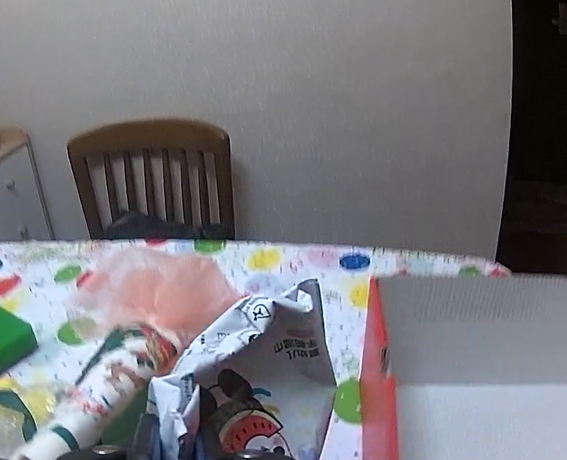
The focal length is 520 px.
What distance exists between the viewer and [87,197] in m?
1.314

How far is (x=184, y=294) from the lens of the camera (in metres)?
0.421

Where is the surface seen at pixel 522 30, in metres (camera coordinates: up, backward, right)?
(1.129, -2.508, 1.359)

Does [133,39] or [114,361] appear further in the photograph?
[133,39]

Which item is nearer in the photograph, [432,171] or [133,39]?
[133,39]

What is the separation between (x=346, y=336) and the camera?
48.7 cm

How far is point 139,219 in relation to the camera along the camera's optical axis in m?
1.306

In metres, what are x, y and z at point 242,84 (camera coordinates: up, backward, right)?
(0.355, -1.225, -0.089)

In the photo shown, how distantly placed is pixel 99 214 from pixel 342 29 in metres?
0.804

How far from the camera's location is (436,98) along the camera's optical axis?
1.217 m

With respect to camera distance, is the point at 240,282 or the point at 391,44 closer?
the point at 240,282

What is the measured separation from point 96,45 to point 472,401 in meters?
1.165

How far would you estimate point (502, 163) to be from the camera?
4.178 ft

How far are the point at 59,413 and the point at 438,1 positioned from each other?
1.191m

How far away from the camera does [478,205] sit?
132.9cm

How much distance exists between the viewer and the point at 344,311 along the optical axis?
0.525 metres

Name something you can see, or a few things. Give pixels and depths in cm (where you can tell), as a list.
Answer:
- crumpled panda packet (246, 384)
- open red box (531, 432): 36.3 cm

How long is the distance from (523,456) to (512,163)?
2790 millimetres
